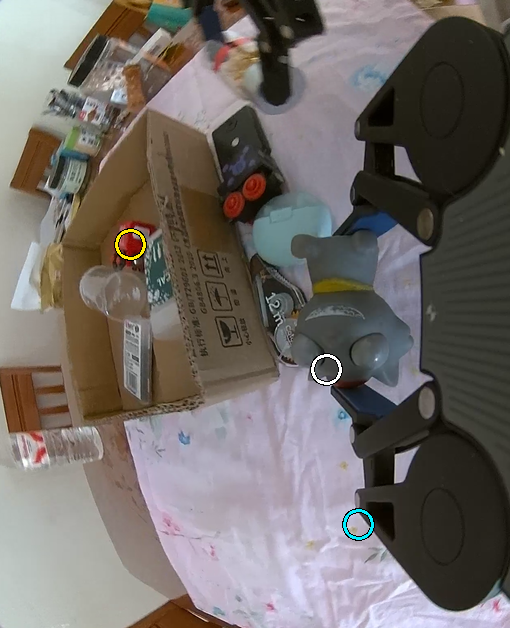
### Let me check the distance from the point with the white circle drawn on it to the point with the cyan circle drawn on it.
~13.9 centimeters

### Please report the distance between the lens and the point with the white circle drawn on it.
~12.6 centimeters

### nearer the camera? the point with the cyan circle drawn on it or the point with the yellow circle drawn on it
the point with the cyan circle drawn on it

